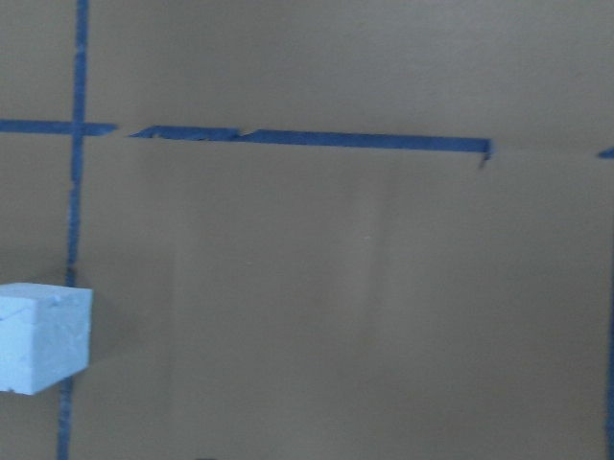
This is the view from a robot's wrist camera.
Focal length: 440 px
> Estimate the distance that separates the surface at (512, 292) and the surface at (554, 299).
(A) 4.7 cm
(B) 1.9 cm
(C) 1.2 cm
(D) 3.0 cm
D
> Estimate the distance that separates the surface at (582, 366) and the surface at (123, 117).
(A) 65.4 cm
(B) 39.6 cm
B
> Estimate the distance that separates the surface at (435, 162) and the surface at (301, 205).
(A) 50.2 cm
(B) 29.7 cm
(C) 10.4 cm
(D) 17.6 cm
C
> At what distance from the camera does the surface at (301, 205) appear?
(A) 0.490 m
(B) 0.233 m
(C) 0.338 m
C
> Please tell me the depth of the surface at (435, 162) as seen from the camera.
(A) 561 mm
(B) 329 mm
B
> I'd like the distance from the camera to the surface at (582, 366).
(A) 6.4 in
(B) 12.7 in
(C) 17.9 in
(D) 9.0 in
B
